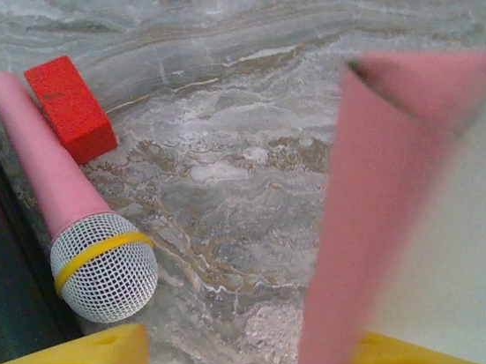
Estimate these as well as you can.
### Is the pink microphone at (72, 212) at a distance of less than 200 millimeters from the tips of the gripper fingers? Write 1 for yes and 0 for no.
1

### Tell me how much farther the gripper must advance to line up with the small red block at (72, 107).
14.5 centimeters

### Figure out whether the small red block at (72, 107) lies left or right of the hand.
left

